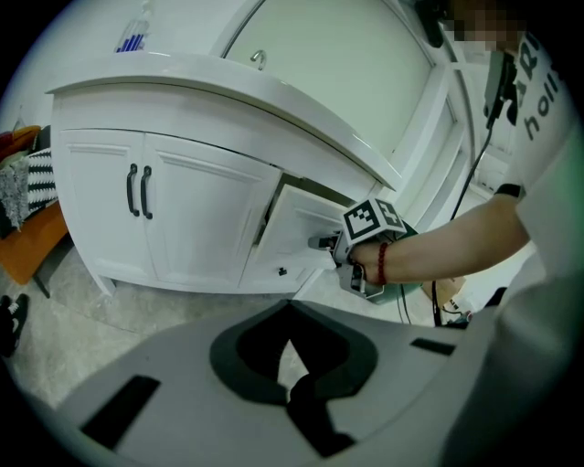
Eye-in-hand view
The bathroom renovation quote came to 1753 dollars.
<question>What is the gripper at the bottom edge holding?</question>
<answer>nothing</answer>
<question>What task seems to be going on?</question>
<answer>opening or closing a cabinet door</answer>
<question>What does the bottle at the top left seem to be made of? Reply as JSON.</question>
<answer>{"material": "clear plastic"}</answer>
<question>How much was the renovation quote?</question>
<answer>1753 dollars</answer>
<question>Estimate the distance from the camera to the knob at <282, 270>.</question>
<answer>Approximately 50.4 cm.</answer>
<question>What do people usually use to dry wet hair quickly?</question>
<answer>a hair dryer</answer>
